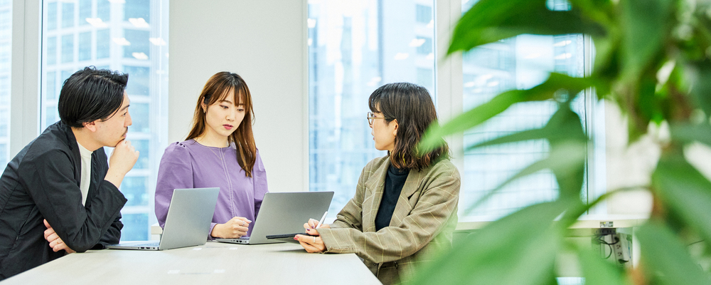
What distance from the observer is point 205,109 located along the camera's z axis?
6.85ft

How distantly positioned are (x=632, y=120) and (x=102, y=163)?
6.21 ft

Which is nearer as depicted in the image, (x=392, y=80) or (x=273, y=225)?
(x=273, y=225)

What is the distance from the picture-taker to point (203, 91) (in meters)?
2.07

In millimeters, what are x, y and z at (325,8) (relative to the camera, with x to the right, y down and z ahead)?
(-231, -1048, 3527)

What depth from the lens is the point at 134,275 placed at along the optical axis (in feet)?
3.95

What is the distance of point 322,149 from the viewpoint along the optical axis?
3482 millimetres

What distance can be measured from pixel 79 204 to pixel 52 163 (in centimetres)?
15

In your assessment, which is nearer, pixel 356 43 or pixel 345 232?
pixel 345 232

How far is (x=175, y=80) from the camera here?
318cm

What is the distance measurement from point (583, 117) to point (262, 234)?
63.3 inches

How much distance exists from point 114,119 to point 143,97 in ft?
5.04

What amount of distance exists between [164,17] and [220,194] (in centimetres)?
184

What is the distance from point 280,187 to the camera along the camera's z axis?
3318 mm

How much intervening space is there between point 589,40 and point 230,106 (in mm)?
1966

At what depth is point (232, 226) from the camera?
1772mm

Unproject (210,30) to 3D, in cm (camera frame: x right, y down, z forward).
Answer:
(-104, -80, 324)

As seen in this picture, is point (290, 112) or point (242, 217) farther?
point (290, 112)

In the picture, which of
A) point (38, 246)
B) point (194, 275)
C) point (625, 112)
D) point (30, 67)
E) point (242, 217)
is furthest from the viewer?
point (30, 67)

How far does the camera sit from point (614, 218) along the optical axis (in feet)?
8.87

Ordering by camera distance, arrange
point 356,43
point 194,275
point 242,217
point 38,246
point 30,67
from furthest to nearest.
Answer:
1. point 356,43
2. point 30,67
3. point 242,217
4. point 38,246
5. point 194,275

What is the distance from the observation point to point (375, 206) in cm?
184

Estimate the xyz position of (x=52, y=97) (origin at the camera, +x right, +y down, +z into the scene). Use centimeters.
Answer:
(-195, -29, 291)
